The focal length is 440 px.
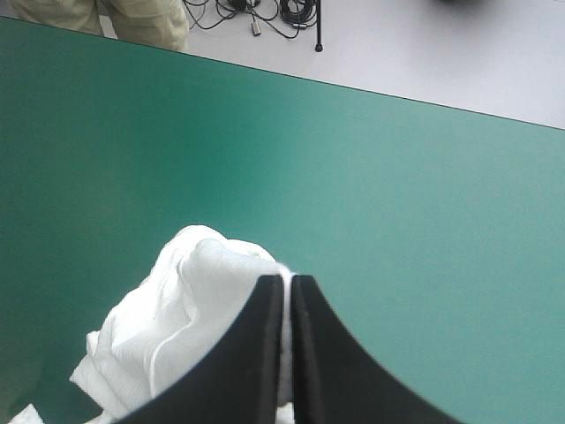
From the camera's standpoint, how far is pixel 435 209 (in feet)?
1.675

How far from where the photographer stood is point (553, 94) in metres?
1.669

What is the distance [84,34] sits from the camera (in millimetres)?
689

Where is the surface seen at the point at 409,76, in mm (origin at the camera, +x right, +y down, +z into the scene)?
(508, -458, 1741)

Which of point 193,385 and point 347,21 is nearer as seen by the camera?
point 193,385

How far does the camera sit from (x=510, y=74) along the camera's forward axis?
1.727m

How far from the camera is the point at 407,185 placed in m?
0.529

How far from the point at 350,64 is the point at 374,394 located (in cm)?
183.4

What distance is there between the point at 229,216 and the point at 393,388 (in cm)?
44.7

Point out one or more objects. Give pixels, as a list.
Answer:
- T-shirt [194, 300]

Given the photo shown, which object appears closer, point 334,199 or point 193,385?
point 193,385

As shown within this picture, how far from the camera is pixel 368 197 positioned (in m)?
0.521

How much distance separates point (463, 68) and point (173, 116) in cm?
150.3

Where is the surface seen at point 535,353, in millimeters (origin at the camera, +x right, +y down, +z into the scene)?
(244, 155, 422)

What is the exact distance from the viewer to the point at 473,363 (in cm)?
41.8

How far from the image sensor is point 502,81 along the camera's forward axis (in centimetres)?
170.8

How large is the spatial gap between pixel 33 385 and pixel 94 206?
197 mm
